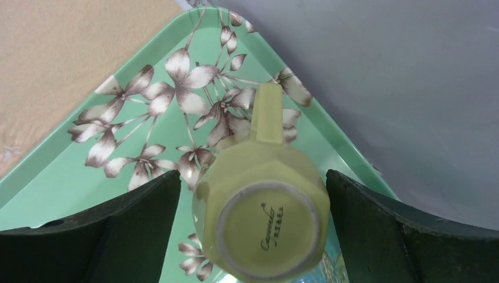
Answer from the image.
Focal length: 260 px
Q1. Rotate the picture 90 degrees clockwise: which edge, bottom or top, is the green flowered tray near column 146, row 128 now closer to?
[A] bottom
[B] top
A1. [B] top

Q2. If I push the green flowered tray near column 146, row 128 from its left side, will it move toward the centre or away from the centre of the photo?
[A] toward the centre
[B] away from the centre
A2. [A] toward the centre

